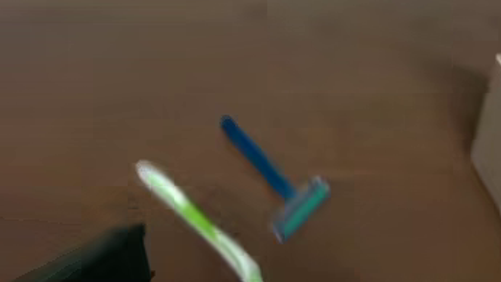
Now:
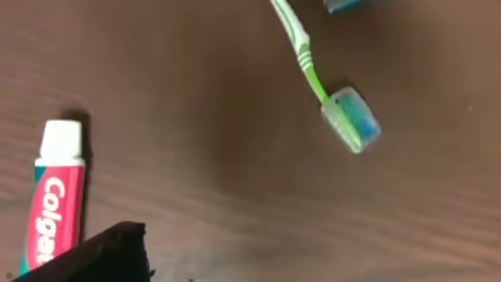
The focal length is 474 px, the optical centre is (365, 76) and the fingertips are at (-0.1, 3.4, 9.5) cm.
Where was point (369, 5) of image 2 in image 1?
[316, 217]
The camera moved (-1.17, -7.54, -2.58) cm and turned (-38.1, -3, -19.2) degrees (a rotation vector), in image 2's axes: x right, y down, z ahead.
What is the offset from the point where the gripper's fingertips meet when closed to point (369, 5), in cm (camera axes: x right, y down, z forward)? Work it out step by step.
Match in image 1: (316, 217)
Lens distortion: small
With the camera's turn undone = (316, 217) rotated by (38.1, 3, 19.2) degrees = (351, -126)
Shift in y = -126 - 5 = -131 px
Pixels from centre = -126 - 76 = -202 px
Depth = (focal length · move down - pixels from centre · move ahead) / shift = (474 · (-7.54) - (-202) · (-2.58)) / (-131) = (-3573.96 - 521.16) / (-131) = -4095.12 / (-131) = 31.3 cm
Right of the camera = (x - centre x) · depth / focal length = (369 - 365) · 31.3 / 474 = 0.3 cm
Down from the camera = (y - centre y) · depth / focal length = (5 - 76) · 31.3 / 474 = -4.7 cm
Offset = (right, down, depth) - fingertips = (0.3, -4.7, 31.3) - (-0.1, 3.4, 9.5) = (0.4, -8.1, 21.8) cm
Between the fingers? no
